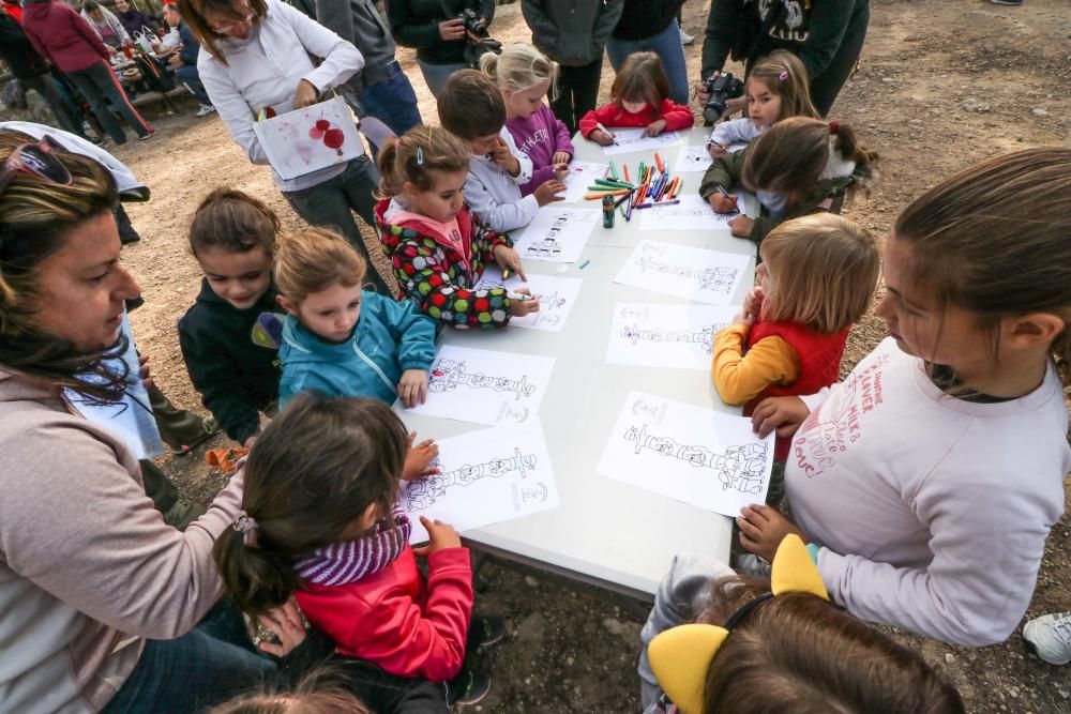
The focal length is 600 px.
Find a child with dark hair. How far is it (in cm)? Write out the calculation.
Position in the image: (232, 313)
Opposite edges: (230, 188), (241, 443)
Apparent span = sqrt((241 - 230)**2 + (443 - 188)**2) = 255 px
True span ~ 58.5 cm
Distance from the camera = focal length * true span / apparent span = 600 * 58.5 / 255 = 137.6 cm
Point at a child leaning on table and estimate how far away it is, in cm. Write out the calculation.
Position in the image: (796, 318)
Opposite edges: (768, 502), (841, 217)
Apparent span = sqrt((841 - 768)**2 + (502 - 217)**2) = 294 px
True span ~ 56.7 cm
Distance from the camera = focal length * true span / apparent span = 600 * 56.7 / 294 = 115.7 cm
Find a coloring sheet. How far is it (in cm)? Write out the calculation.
Position in the image: (688, 454)
Opposite edges: (611, 433), (769, 475)
Apparent span = sqrt((769 - 611)**2 + (475 - 433)**2) = 163 px
True span ~ 29.9 cm
Distance from the camera = focal length * true span / apparent span = 600 * 29.9 / 163 = 110.1 cm
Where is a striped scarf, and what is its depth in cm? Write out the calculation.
Position in the image: (358, 553)
Opposite edges: (303, 579), (411, 528)
Apparent span = sqrt((411 - 303)**2 + (579 - 528)**2) = 119 px
True span ~ 18.4 cm
Distance from the camera = focal length * true span / apparent span = 600 * 18.4 / 119 = 92.8 cm
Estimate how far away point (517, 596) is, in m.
1.604
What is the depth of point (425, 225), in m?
1.459
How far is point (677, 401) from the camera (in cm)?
119.4
